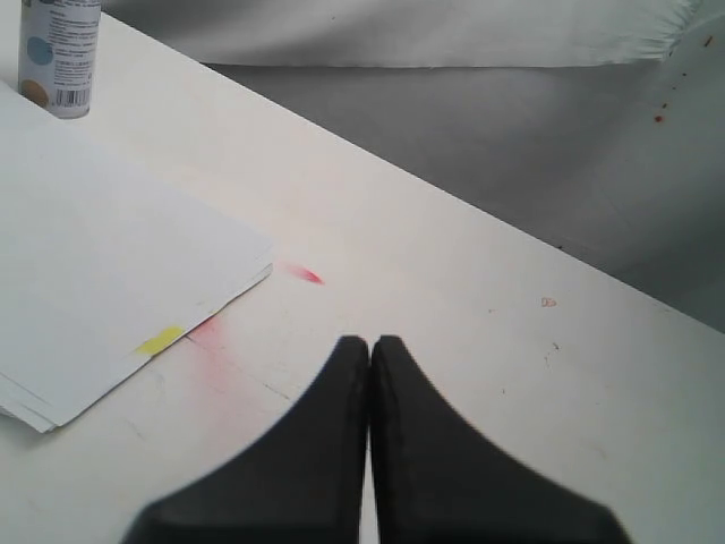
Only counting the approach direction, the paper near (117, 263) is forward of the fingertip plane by 9.9 inches.
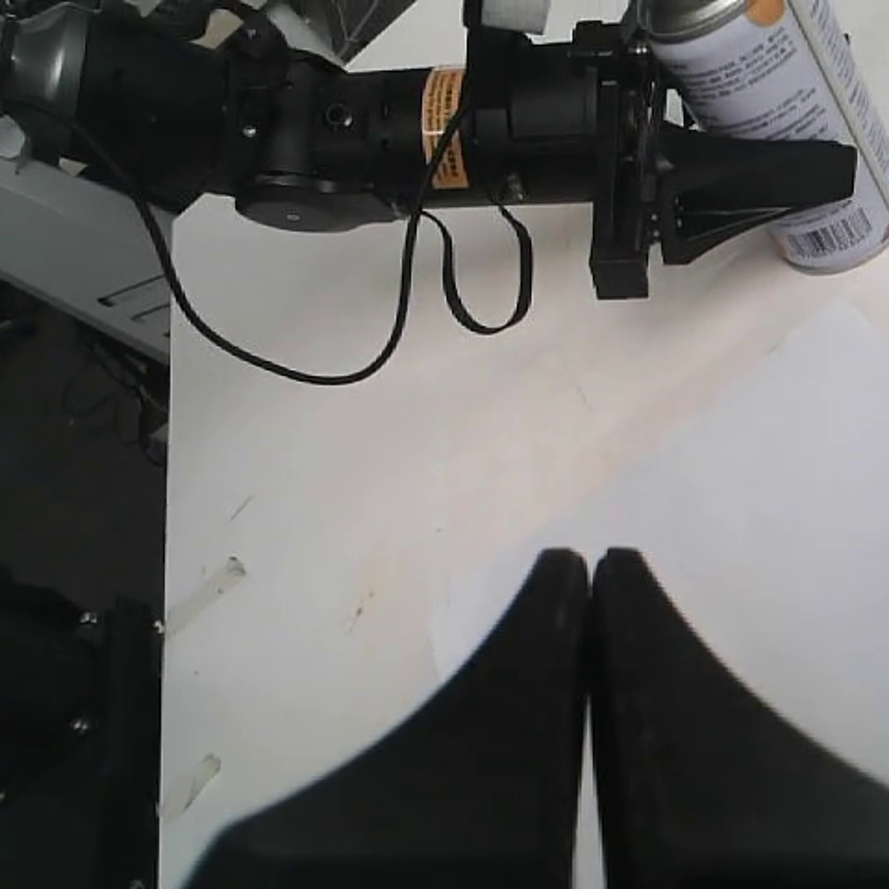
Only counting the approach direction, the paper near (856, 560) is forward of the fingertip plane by 6.7 inches.
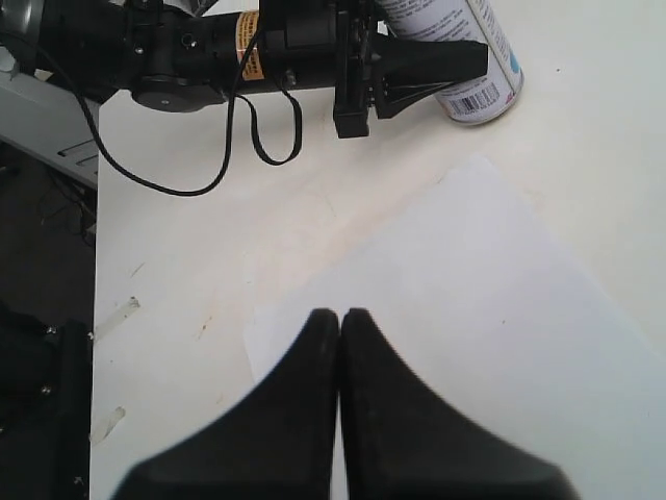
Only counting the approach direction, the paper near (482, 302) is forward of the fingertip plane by 6.8 inches.
